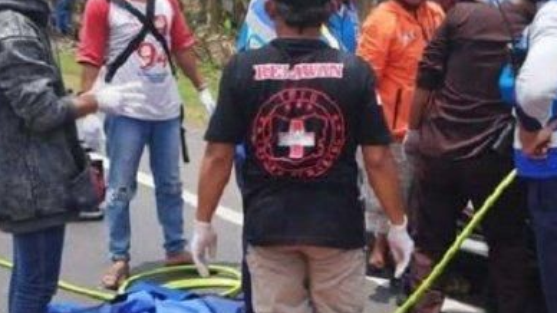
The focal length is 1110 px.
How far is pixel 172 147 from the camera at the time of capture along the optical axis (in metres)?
6.14

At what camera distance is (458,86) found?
4962mm

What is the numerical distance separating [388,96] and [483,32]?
103cm

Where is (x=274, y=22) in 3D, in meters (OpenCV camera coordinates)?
(-0.01, -0.52, 4.29)

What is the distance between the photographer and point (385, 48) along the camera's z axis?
18.4 ft

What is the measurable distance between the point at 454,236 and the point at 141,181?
13.1 feet

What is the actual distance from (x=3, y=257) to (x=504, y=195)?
3.11 m

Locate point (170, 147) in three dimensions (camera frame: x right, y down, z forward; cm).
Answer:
(-60, -5, 613)

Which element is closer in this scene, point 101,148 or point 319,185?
point 319,185

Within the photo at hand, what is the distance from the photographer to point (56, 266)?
430 cm

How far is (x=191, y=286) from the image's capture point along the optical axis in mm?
6013

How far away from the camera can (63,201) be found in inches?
163

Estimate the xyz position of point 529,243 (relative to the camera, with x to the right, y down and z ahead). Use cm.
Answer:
(115, 40, 508)

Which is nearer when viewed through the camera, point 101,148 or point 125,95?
point 125,95

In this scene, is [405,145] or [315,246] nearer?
[315,246]

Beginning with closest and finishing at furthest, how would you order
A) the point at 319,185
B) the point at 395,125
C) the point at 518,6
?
1. the point at 319,185
2. the point at 518,6
3. the point at 395,125

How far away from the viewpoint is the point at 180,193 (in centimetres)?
630

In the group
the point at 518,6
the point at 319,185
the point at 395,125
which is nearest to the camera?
the point at 319,185

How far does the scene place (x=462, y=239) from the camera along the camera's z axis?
484 centimetres

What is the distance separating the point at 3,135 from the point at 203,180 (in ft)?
2.60

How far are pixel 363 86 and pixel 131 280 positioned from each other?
2792 mm

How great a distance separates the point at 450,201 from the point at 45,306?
1.88m

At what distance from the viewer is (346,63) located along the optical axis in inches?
145
